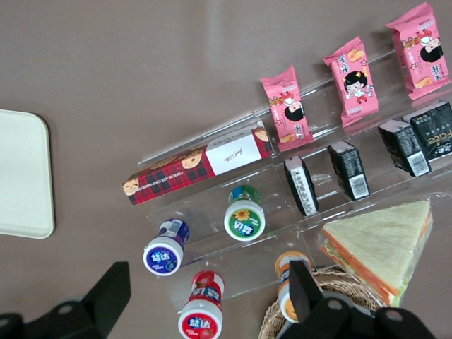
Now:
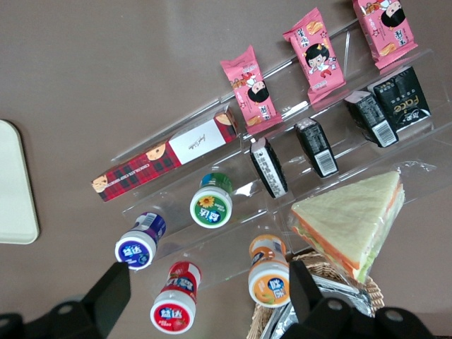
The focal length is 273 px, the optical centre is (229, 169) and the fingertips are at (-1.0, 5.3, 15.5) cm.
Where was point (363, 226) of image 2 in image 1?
[399, 253]
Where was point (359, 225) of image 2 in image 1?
[394, 251]
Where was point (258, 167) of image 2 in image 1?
[293, 184]
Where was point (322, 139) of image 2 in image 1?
[358, 164]
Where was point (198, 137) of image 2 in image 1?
[235, 150]
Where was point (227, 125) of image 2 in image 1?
[265, 141]
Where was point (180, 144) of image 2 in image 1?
[216, 155]
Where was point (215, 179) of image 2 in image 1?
[248, 193]
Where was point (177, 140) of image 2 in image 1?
[214, 152]
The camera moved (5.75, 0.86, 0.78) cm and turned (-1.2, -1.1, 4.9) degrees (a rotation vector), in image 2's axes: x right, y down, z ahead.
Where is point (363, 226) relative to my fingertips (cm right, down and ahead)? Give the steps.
In image 1: (399, 253)
Lens distortion: small
Without the rotation = (399, 253) rotated by (1.2, 1.1, -4.9) degrees = (412, 233)
Shift in x = 412 - 363 = 49 px
Pixels from centre = 412 - 229 = 183 px
Depth = (focal length × move right - pixels from centre × move ahead) / shift = (273 × 5.75 - 183 × 0.78) / 49 = (1569.75 - 142.74) / 49 = 1427.01 / 49 = 29.1 cm
Right of the camera ≈ 14.5 cm
Down from the camera ≈ 6.1 cm
From the fingertips = (right, down, depth) - fingertips = (14.5, 6.1, 29.1) - (-1.0, 5.3, 15.5) = (15.5, 0.8, 13.6) cm
Would closing now pinch that exact spot? no
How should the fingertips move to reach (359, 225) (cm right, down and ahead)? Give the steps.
In image 1: (394, 251)
Lens distortion: small
Without the rotation = (394, 251) rotated by (1.2, 1.1, -4.9) degrees = (407, 231)
Shift in x = 407 - 359 = 48 px
Pixels from centre = 407 - 229 = 178 px
Depth = (focal length × move right - pixels from centre × move ahead) / shift = (273 × 5.75 - 178 × 0.78) / 48 = (1569.75 - 138.84) / 48 = 1430.91 / 48 = 29.8 cm
Right of the camera = (x - centre x) × depth / focal length = (359 - 229) × 29.8 / 273 = 14.2 cm
Down from the camera = (y - centre y) × depth / focal length = (225 - 169) × 29.8 / 273 = 6.1 cm
From the fingertips = (right, down, depth) - fingertips = (14.2, 6.1, 29.8) - (-1.0, 5.3, 15.5) = (15.2, 0.8, 14.3) cm
Would closing now pinch that exact spot? no
